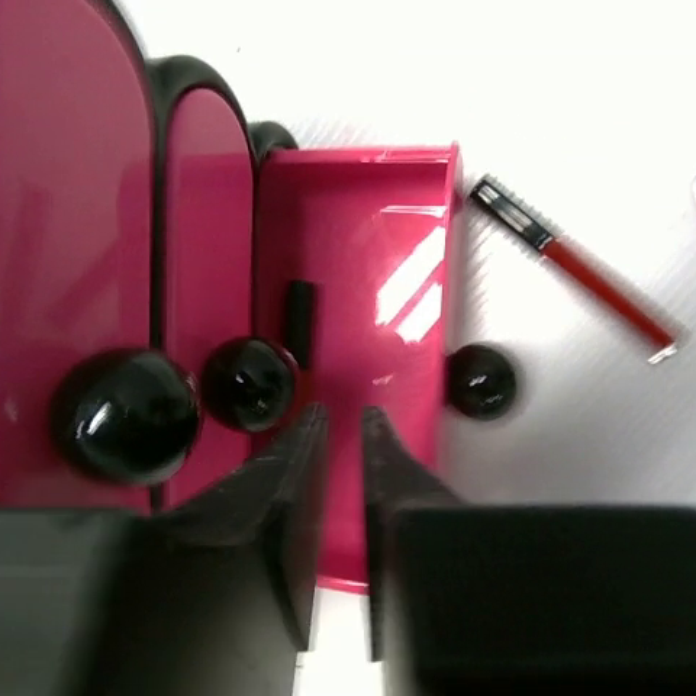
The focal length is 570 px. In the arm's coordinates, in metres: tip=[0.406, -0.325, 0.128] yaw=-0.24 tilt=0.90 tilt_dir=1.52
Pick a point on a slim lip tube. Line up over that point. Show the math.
Slim lip tube: at (486, 195)
Going straight down, the gripper lands at: (406, 391)
Error right in the picture ≈ 0.033 m
Error up in the picture ≈ 0.084 m
Picture right, in the arm's axes = (cos(yaw), sin(yaw)) = (cos(-0.24), sin(-0.24)) = (0.971, -0.238)
Picture up, in the arm's axes = (-sin(yaw), cos(yaw)) = (0.238, 0.971)
Move = error right · picture right + error up · picture up = 0.033 · (0.971, -0.238) + 0.084 · (0.238, 0.971) = (0.052, 0.074) m
Target = tip + move = (0.406, -0.325) + (0.052, 0.074) = (0.458, -0.251) m
Distance to move = √(0.052² + 0.074²) = 0.090 m
Lined up before moving (within 0.02 m)? 0.090 ≥ 0.02, so no
